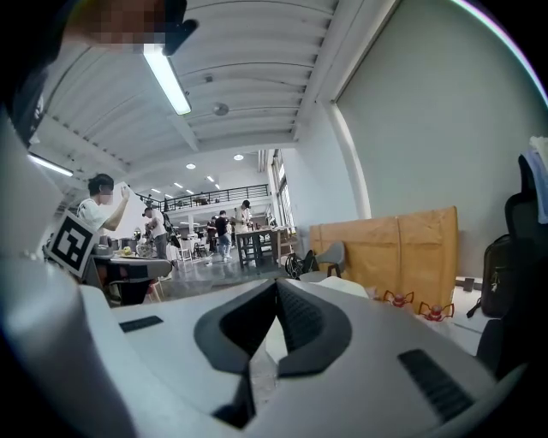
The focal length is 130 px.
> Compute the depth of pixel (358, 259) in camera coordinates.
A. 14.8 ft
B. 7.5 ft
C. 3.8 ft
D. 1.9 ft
C
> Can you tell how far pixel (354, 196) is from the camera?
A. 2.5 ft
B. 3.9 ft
B
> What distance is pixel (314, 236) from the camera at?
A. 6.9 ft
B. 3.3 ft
A
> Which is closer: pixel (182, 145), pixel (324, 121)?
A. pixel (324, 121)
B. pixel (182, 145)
A
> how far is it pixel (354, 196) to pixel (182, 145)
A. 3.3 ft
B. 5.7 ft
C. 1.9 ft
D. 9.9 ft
D
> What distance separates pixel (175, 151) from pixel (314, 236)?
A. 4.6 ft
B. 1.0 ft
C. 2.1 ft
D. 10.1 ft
D
